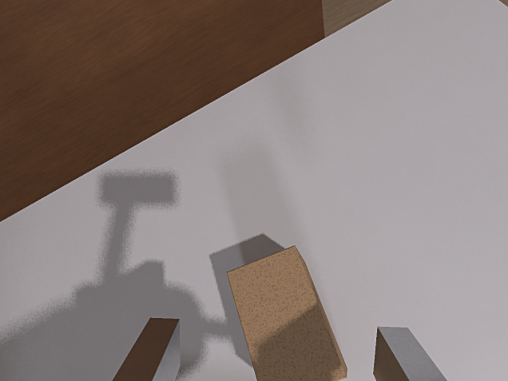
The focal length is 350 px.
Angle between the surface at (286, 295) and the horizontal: 0°
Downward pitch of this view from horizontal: 63°
